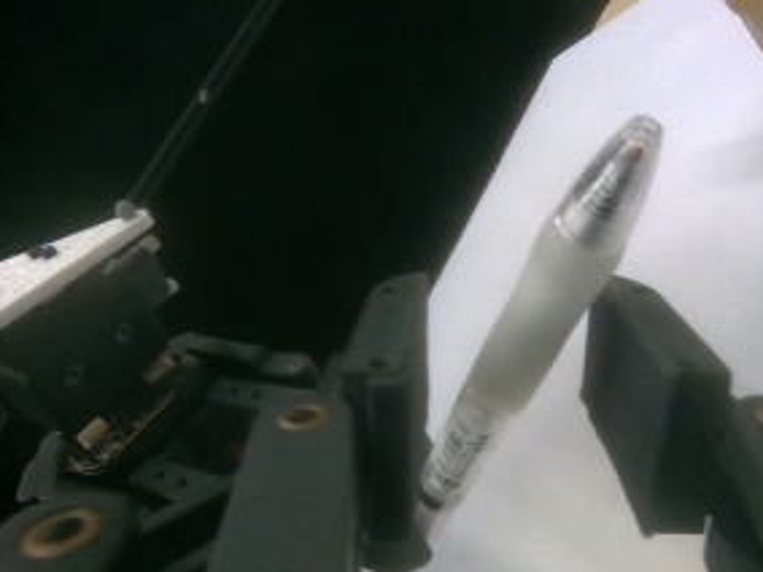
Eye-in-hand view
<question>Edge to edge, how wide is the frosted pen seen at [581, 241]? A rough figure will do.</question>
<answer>~1 centimetre</answer>
